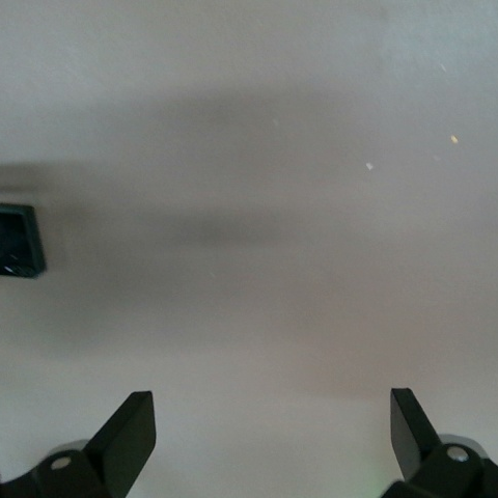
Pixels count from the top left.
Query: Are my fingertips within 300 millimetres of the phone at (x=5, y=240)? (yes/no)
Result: no
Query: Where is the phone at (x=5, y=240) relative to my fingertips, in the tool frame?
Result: left 303 millimetres / up 40 millimetres / forward 274 millimetres
